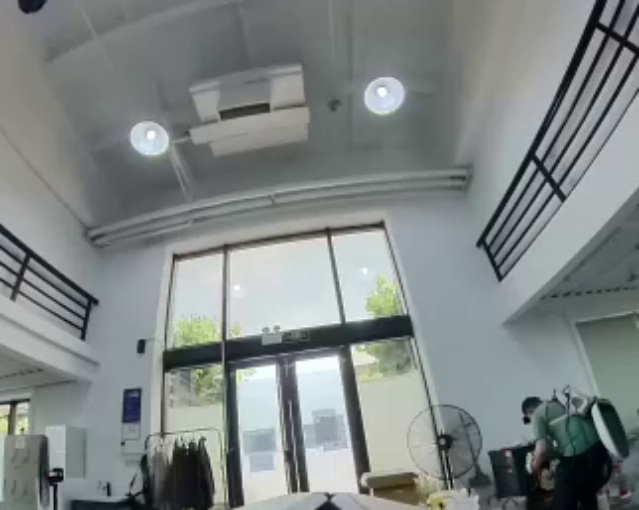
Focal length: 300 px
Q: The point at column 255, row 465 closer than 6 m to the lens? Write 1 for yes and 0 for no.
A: 1
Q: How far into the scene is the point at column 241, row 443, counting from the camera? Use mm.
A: That's 3104 mm.
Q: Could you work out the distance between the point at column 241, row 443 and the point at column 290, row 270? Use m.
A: Estimated: 2.558 m.
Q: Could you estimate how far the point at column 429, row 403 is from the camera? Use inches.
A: It's about 125.6 in away.
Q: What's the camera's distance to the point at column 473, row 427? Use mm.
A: Its depth is about 2704 mm.
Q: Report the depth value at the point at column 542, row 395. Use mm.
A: Maybe 2867 mm.
